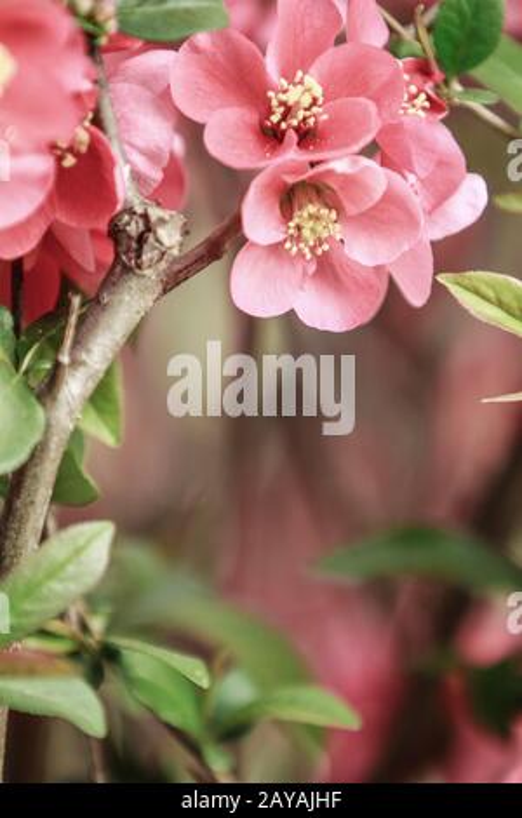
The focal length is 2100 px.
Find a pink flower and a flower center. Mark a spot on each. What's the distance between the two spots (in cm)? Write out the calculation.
Pink flower: pixel (322, 241), depth ≈ 40.0 cm
Flower center: pixel (312, 223), depth ≈ 39.4 cm
Gap in the image plane ≈ 0.4 cm
Depth gap = 40.0 - 39.4 = 0.6 cm
Distance = √(gap in the image plane² + depth gap²) = √(0.4² + 0.6²) = 0.7 cm
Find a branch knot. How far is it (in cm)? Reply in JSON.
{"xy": [147, 237], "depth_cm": 37.8}
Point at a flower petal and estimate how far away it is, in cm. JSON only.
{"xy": [143, 131], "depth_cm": 39.6}
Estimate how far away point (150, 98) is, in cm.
39.7
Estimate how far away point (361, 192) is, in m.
0.38
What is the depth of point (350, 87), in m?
0.39
